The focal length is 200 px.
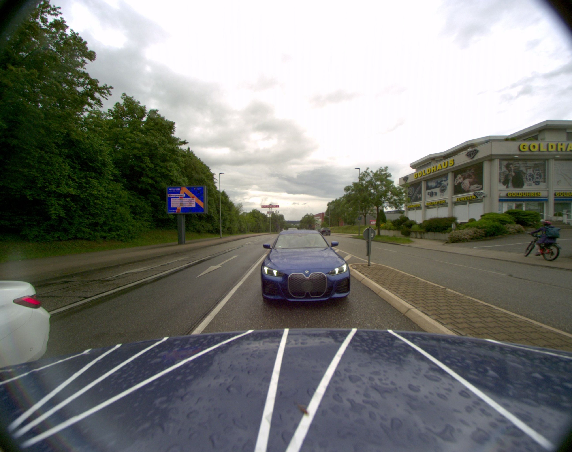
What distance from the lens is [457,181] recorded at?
27.1m

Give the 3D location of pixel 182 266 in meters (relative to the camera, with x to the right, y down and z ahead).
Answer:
(-4.87, 1.80, 9.37)

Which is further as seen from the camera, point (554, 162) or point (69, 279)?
point (554, 162)

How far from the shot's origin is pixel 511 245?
13570 mm

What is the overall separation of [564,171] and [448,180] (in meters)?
10.2

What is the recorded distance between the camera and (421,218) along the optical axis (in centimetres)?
3447

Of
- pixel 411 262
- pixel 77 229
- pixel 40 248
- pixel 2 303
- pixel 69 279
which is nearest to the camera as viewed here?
pixel 2 303

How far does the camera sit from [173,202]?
19.7 m

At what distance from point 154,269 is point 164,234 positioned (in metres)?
18.8

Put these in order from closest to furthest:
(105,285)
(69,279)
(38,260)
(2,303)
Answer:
(2,303), (105,285), (69,279), (38,260)

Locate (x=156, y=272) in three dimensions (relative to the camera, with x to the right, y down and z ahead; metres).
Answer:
(-5.35, 1.82, 8.24)

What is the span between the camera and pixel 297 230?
2614 centimetres

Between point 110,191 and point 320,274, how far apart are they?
64.8 ft

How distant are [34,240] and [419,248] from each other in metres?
26.2

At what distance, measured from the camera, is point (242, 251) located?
14312mm

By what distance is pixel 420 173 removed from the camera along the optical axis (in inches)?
1300

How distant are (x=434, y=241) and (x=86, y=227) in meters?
30.9

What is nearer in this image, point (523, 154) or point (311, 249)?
point (311, 249)

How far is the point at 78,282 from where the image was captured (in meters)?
7.06

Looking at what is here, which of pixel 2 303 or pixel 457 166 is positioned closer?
pixel 2 303

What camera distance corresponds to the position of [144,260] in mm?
10953

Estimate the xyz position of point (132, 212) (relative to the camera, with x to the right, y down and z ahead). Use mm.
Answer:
(-15946, -1597, 20714)

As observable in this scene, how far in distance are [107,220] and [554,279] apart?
25.5 m
